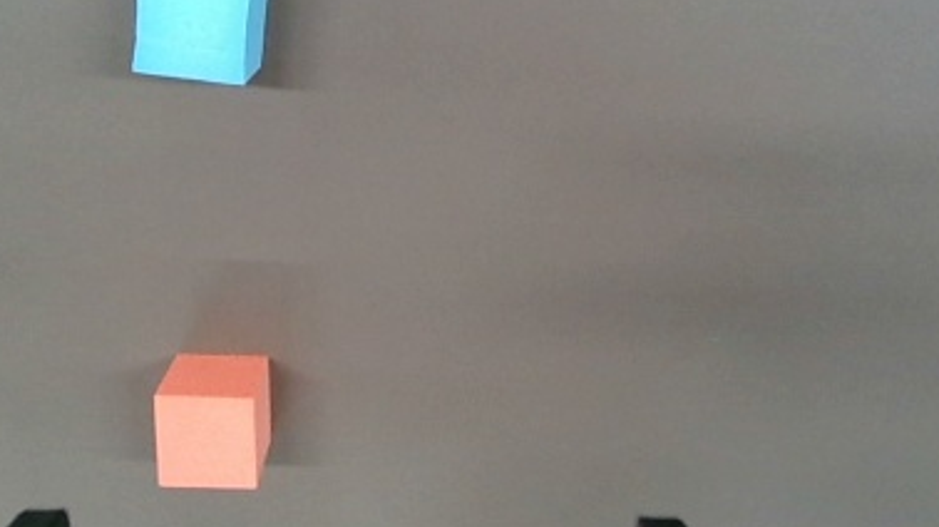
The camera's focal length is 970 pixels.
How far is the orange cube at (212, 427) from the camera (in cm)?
60.3
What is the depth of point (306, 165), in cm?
59.7
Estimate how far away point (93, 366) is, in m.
0.634
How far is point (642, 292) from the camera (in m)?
0.625
